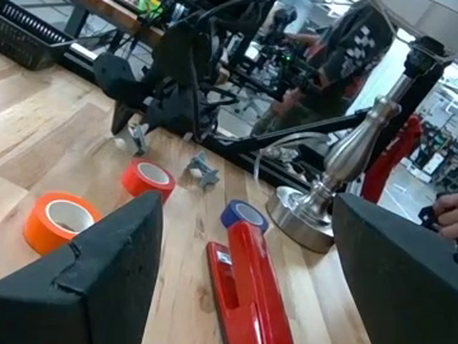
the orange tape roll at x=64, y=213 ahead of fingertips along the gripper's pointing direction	8.9 in
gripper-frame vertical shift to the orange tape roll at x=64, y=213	down by 5.0 in
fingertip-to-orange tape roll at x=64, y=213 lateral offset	left by 5.6 in
